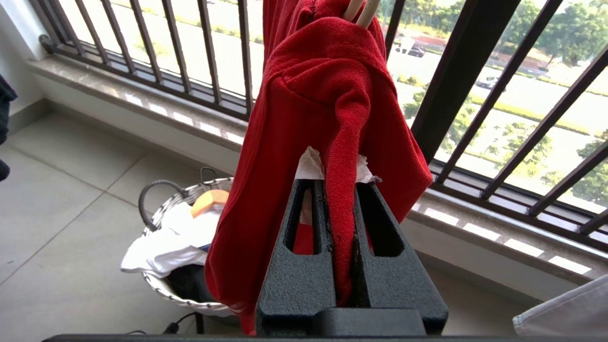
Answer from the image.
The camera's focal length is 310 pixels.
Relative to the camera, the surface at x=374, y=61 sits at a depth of 0.13 meters.
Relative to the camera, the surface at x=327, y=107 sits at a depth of 0.13 meters.
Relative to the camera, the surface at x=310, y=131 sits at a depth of 0.13 meters.
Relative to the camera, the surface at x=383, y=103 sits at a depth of 0.13 meters.
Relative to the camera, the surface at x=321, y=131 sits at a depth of 0.13 meters.
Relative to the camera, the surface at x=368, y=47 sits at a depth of 0.13 meters.
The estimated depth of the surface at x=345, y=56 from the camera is 0.13 meters.
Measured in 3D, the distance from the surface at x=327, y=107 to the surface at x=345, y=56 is 0.02 meters.
